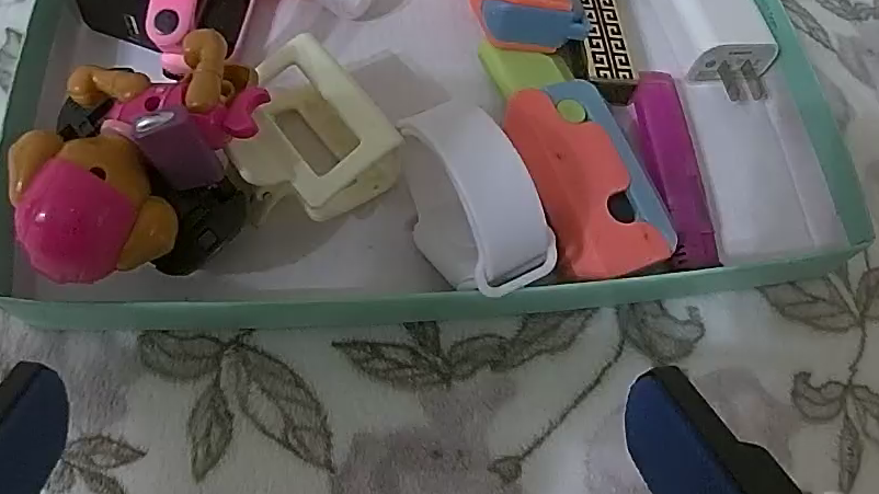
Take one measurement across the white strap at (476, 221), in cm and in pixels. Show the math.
Real size ~ 5.4 cm
Opposite edges: (433, 107), (505, 294)
Size in the image = sqrt((505 - 433)**2 + (294 - 107)**2) = 200 px
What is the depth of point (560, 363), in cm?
19.6
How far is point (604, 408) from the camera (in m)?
0.188
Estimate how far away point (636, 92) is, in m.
0.231
